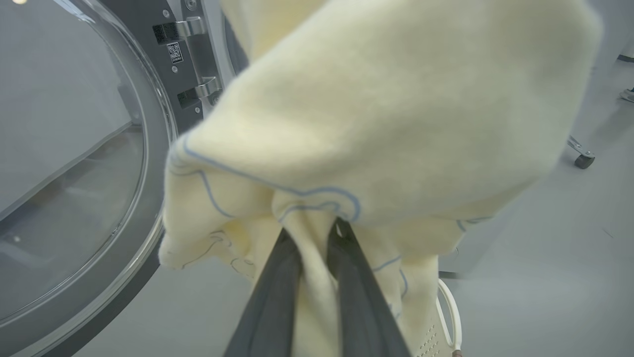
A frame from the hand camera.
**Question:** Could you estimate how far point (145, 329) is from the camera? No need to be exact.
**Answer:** 48 centimetres or so.

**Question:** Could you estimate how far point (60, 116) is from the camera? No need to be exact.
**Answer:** 20 centimetres or so.

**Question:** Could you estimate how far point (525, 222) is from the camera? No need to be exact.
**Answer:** 66 centimetres or so.

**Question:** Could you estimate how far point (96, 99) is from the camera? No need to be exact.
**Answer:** 22 centimetres or so.

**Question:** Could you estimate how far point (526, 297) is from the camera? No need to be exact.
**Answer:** 51 centimetres or so.

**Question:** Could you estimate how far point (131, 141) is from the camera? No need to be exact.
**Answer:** 26 centimetres or so.

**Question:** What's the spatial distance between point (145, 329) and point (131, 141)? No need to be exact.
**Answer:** Roughly 44 centimetres in a straight line.

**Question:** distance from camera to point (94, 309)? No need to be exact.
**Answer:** It's roughly 15 centimetres from the lens.

